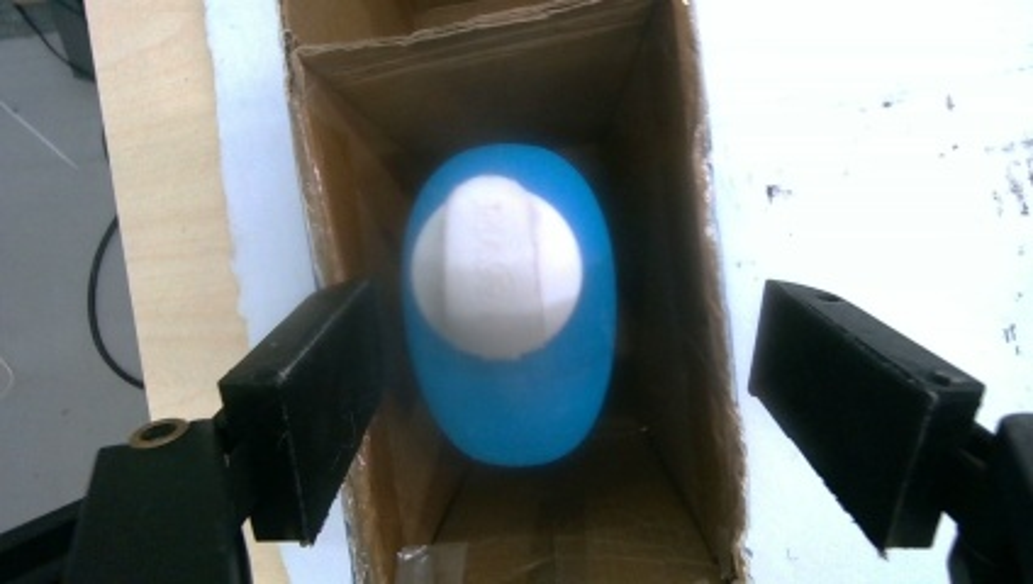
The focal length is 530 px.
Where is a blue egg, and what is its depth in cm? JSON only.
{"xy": [507, 271], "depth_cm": 9.2}
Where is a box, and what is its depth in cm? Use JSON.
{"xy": [427, 79], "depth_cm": 15.2}
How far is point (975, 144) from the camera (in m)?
0.28
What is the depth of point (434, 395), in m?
0.13
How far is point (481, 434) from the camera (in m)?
0.13
